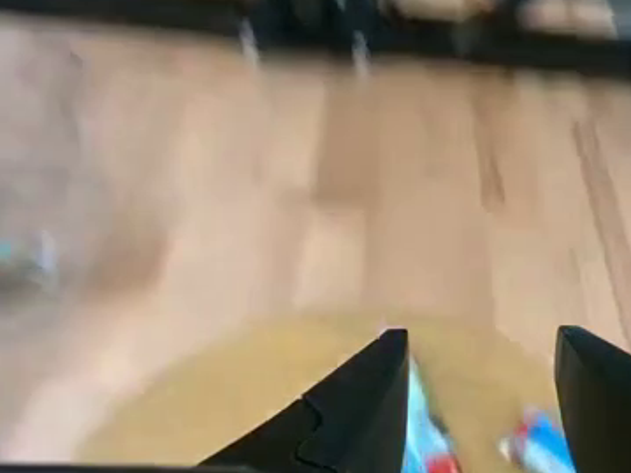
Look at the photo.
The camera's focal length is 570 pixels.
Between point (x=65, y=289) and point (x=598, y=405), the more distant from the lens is point (x=65, y=289).
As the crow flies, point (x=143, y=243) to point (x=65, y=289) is 6cm.
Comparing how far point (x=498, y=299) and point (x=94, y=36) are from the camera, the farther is point (x=94, y=36).
